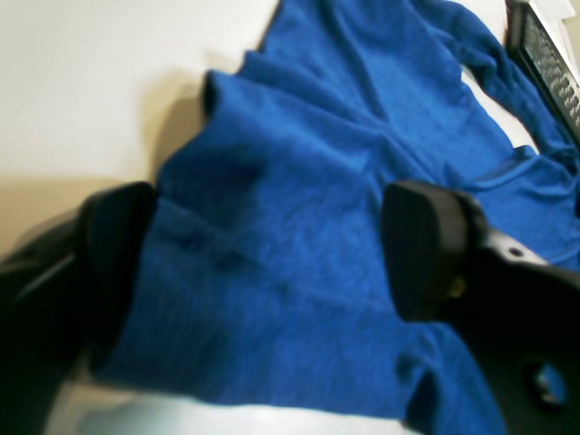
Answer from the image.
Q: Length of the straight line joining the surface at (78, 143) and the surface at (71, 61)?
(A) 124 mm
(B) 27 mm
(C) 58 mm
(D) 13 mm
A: B
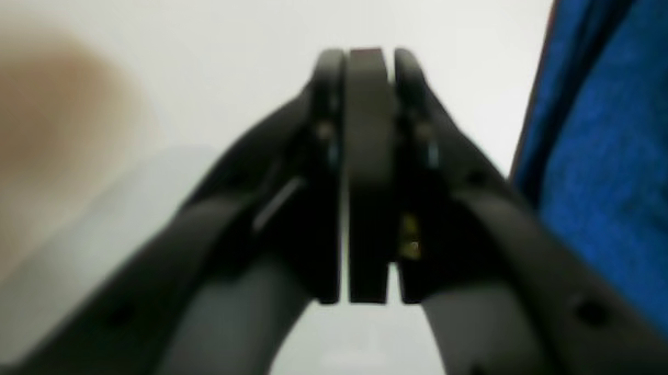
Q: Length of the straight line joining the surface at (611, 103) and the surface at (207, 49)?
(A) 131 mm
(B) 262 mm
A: A
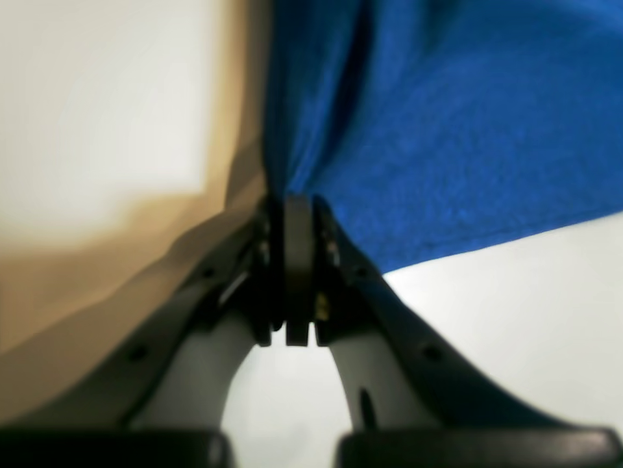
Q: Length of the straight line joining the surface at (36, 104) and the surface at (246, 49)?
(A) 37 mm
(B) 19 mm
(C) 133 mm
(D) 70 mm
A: D
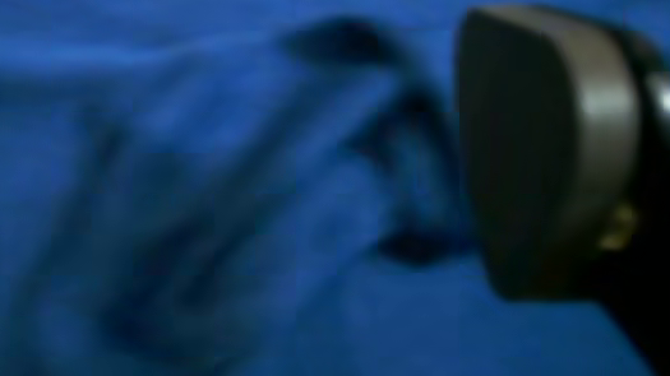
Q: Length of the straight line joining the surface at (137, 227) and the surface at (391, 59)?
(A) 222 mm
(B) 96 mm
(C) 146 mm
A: B
